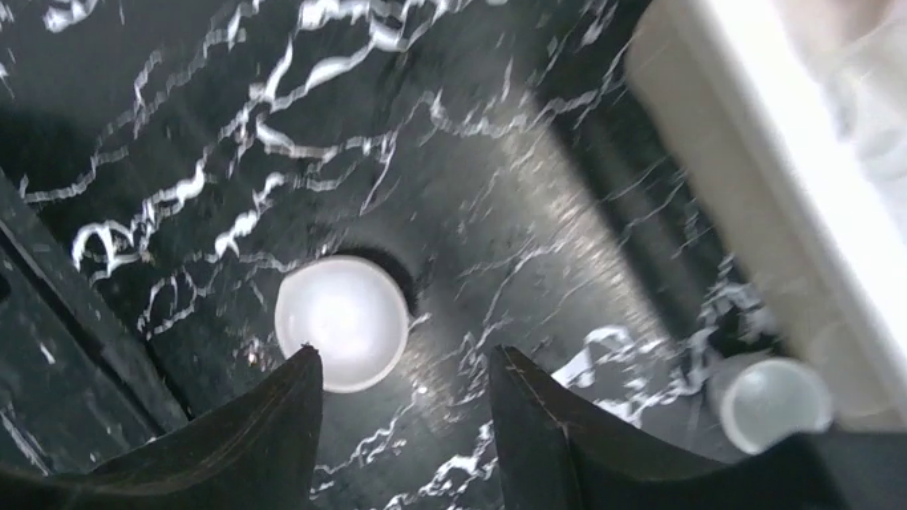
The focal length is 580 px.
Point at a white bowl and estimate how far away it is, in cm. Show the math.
Position in the image: (341, 306)
Edge pixels: (341, 256), (341, 392)
Apparent span = 392 − 256 = 136 px
Physical span ≈ 6.7 cm
Distance = focal length × physical span ÷ apparent span = 580 × 6.7 ÷ 136 = 28.6 cm
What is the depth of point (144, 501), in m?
0.049
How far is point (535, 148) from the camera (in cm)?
28.0
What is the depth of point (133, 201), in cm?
30.0
